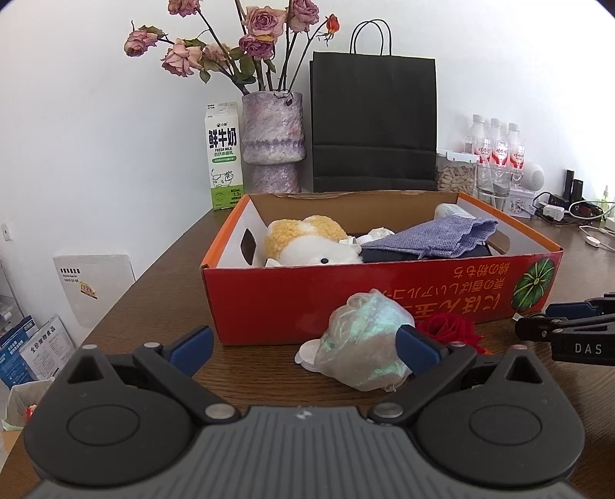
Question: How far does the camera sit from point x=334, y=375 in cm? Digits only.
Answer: 16.8

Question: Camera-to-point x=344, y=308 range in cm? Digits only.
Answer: 16.7

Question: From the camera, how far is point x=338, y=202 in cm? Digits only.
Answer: 39.9

